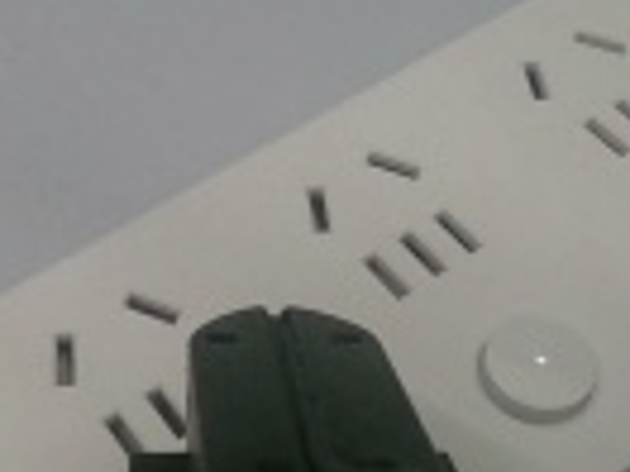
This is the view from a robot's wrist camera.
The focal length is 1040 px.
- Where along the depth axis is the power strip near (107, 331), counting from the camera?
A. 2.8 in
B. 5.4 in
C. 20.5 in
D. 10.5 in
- B
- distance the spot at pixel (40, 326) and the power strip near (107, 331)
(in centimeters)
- 0.9 cm
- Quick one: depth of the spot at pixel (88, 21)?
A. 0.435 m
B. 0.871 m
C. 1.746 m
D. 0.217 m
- D
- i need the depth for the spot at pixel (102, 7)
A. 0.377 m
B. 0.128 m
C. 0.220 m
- C
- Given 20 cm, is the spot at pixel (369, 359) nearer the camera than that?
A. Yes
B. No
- A
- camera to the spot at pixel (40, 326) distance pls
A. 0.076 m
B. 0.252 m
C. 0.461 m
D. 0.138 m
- D
